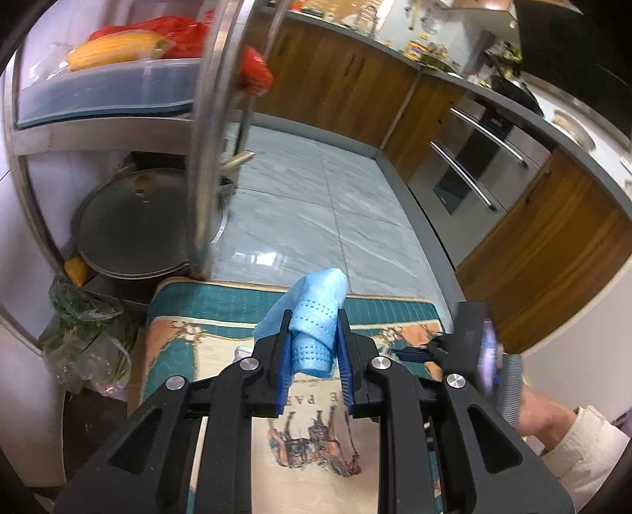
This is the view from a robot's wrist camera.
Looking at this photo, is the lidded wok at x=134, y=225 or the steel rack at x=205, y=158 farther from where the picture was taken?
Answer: The more distant is the lidded wok.
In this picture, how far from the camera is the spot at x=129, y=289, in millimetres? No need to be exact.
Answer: Looks like 375 mm.
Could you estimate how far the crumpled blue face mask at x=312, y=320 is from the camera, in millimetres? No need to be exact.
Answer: It's roughly 105 mm from the lens.
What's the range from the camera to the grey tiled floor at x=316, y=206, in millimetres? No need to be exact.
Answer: Close to 979 mm.
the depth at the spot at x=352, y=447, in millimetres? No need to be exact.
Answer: Approximately 250 mm.
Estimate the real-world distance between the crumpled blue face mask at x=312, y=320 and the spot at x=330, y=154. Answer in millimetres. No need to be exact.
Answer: Looks like 1457 mm.
